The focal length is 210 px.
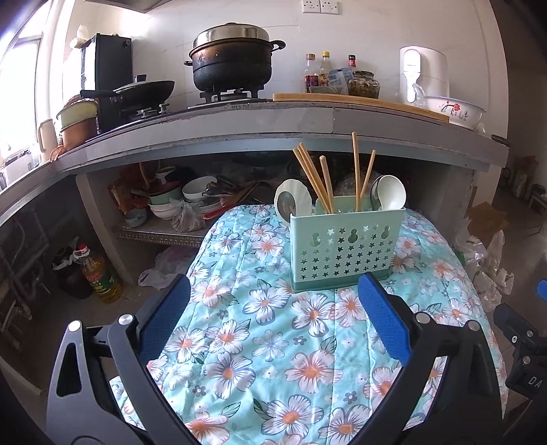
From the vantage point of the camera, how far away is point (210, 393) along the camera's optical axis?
0.615 feet

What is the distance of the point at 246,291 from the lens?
1.118 feet

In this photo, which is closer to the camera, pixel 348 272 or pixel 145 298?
pixel 348 272

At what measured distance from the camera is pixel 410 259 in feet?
1.188

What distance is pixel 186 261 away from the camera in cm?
102.0

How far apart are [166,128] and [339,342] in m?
0.572

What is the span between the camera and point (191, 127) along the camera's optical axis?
435 millimetres

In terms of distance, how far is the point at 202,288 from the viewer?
13.55 inches

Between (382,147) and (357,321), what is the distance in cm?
38.0

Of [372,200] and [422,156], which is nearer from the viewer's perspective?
[372,200]

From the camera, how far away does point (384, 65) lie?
697 mm

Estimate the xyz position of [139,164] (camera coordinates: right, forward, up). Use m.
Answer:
(-0.711, 0.917, 0.278)

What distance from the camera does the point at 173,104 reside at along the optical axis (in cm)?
93.4

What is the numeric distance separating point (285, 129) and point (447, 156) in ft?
1.460

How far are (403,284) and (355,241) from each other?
139 millimetres

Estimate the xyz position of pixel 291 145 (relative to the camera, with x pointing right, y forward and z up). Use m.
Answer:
(0.039, 0.472, 0.168)

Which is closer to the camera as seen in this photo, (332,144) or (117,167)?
(332,144)

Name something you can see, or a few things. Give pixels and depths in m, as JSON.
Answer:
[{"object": "floral quilted cloth", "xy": [274, 342], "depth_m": 0.261}, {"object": "white spoon", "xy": [293, 202], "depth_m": 0.338}, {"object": "mint green utensil holder", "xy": [345, 246], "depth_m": 0.308}, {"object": "grey kitchen counter", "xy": [239, 137], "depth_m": 0.437}, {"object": "black frying pan", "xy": [144, 91], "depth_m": 0.571}, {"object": "black pot", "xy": [232, 65], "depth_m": 0.491}]
